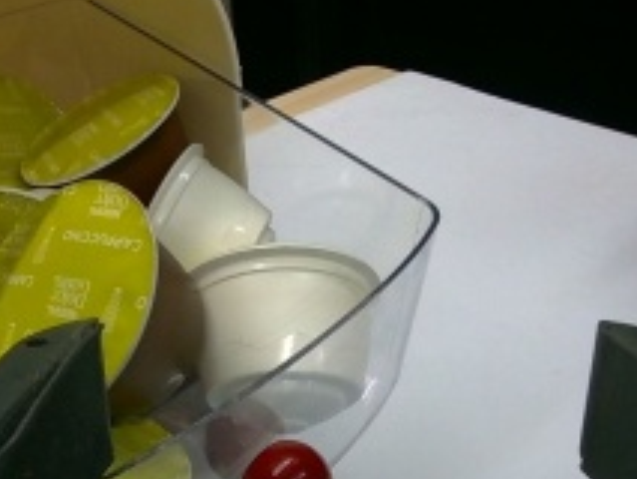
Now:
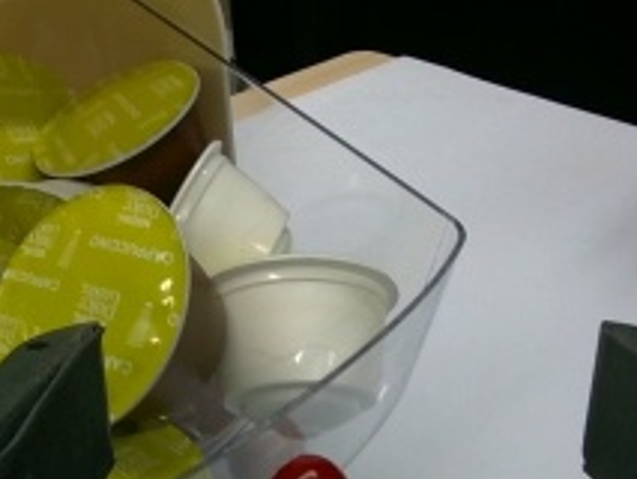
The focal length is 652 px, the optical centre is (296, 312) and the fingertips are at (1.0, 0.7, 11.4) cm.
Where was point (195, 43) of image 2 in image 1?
[184, 58]
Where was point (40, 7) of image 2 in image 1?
[27, 23]
